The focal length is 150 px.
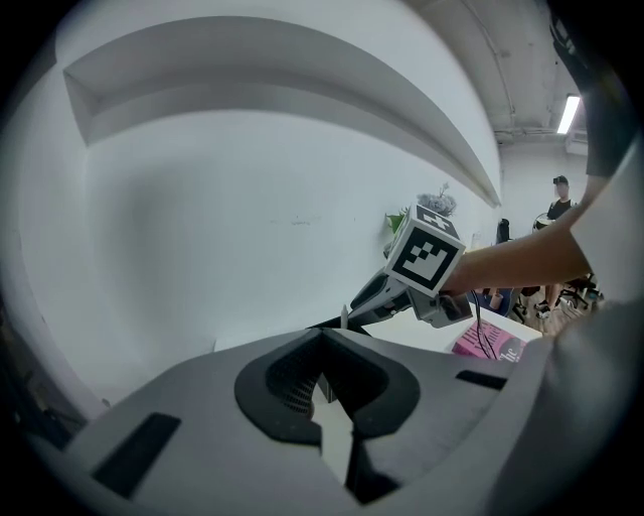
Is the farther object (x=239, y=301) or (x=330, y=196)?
(x=330, y=196)

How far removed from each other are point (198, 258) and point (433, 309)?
0.434 m

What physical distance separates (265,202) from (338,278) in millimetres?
306

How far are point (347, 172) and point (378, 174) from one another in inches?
5.09

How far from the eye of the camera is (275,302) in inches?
15.66

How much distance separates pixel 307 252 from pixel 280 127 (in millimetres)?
327

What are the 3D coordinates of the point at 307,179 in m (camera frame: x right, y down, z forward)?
(-0.035, -0.192, 0.361)

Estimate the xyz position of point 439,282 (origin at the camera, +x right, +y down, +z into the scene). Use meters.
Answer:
(0.119, 0.027, 0.129)

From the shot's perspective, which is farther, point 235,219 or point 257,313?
point 257,313

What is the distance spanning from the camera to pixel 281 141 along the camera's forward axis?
1.010 feet

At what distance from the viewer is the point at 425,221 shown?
130mm

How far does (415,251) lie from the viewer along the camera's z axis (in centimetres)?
13.4

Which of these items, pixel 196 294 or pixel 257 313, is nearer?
pixel 196 294

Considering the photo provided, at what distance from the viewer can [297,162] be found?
33.9cm

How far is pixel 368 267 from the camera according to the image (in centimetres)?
52.1

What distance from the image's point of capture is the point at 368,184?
445 millimetres

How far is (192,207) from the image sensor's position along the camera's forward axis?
261 mm
